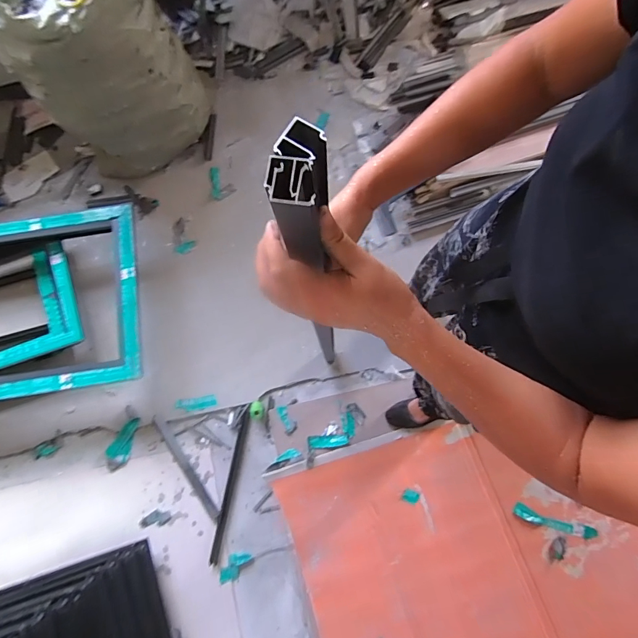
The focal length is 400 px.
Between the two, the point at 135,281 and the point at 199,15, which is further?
the point at 199,15

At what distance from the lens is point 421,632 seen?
1252 millimetres

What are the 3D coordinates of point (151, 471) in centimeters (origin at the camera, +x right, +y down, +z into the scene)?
(-57.0, 52.0, 134.7)

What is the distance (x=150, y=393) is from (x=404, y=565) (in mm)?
1028

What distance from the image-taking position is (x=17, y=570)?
1262 mm

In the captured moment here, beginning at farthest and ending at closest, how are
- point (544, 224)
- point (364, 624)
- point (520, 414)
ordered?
point (364, 624) > point (520, 414) > point (544, 224)

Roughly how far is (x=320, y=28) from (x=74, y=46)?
1.07 metres

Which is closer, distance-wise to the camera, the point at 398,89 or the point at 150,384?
the point at 150,384

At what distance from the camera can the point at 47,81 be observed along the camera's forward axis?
1.08 metres

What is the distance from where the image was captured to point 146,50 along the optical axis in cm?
108.0

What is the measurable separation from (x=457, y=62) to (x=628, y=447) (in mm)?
1782

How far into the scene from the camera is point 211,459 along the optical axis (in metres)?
1.34

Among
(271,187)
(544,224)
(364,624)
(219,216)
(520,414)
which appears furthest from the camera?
(219,216)

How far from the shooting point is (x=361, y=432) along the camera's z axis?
1.35 meters

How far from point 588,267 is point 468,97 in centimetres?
24.2

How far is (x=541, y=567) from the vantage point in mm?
1346

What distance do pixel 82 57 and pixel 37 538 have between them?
4.745 ft

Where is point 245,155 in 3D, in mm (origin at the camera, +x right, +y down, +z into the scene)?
(-301, -669, 1616)

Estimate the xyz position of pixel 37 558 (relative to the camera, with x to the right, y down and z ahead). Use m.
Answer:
(-0.896, 0.763, 1.262)

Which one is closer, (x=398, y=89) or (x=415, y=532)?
(x=415, y=532)

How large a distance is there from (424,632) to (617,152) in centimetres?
150.7

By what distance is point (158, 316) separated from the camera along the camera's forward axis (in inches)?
57.48

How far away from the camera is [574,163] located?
0.26m
